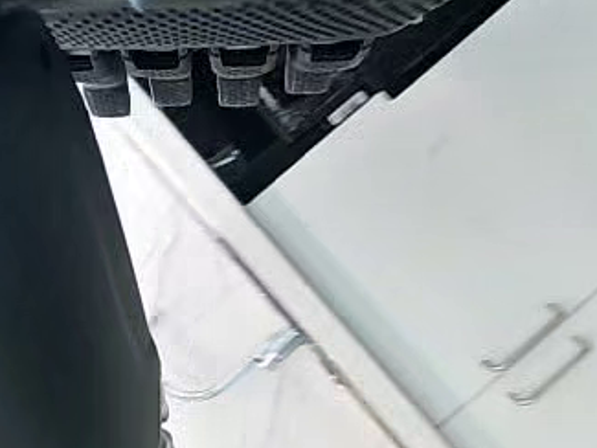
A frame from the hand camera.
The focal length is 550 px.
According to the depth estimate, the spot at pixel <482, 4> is 75 centimeters from the camera.
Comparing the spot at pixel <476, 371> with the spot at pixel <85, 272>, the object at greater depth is the spot at pixel <476, 371>.
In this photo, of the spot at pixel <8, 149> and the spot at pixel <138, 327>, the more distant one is the spot at pixel <138, 327>.
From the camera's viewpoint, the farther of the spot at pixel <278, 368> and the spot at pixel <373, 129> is the spot at pixel <278, 368>.
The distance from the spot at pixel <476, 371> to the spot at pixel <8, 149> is 76 centimeters.
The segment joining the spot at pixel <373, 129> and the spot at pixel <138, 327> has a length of 67 centimeters.
